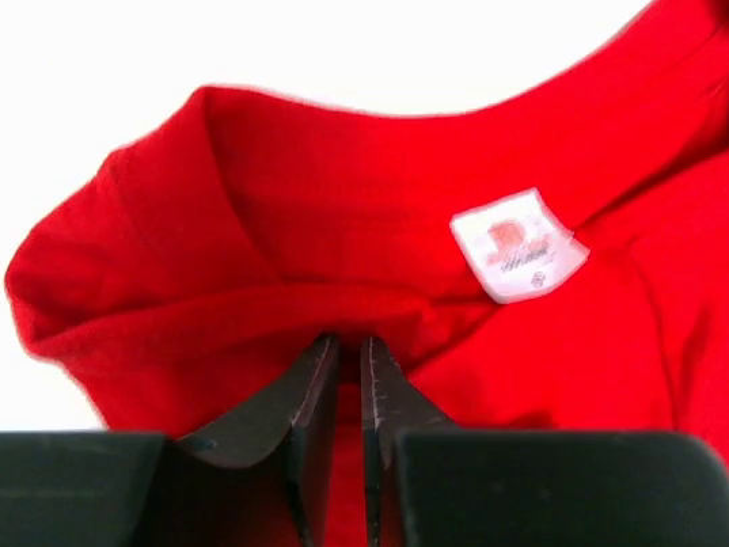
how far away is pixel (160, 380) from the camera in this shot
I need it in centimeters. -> 14.1 centimeters.
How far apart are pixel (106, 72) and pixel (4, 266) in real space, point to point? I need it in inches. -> 2.1 inches.
